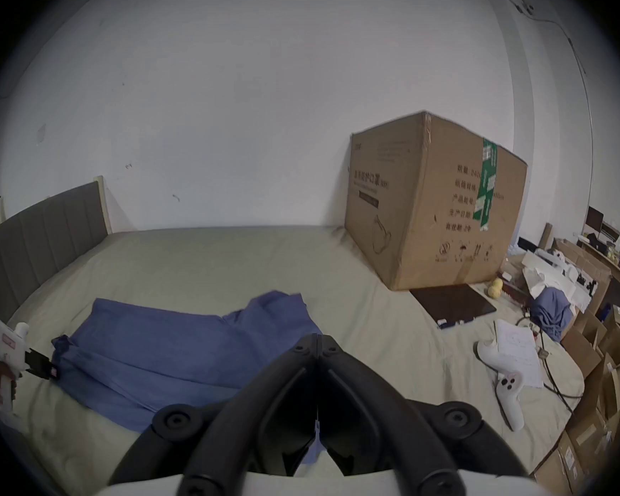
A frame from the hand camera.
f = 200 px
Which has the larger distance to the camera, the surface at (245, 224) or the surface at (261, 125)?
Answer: My answer is the surface at (245, 224).
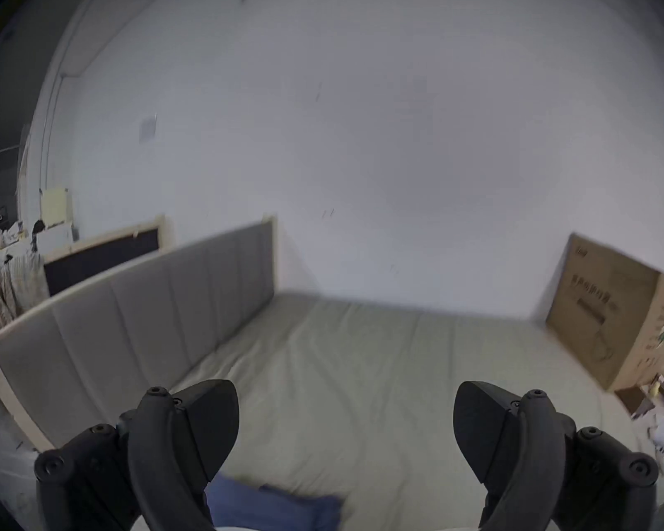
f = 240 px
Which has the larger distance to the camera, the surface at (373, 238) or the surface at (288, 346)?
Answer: My answer is the surface at (373, 238).
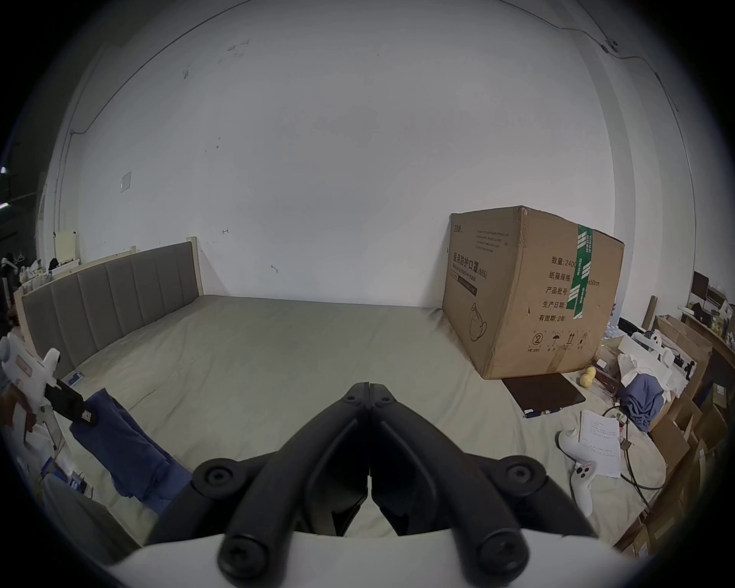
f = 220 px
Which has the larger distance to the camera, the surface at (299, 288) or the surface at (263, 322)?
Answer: My answer is the surface at (299, 288).
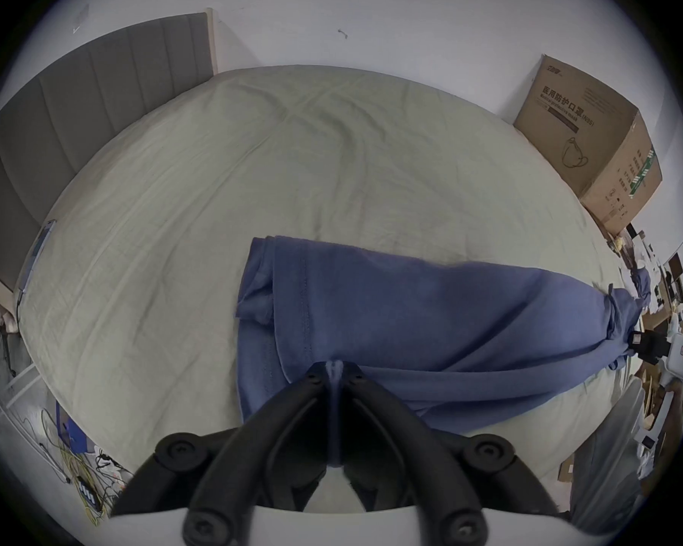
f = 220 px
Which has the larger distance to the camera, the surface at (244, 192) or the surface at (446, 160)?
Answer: My answer is the surface at (446, 160).
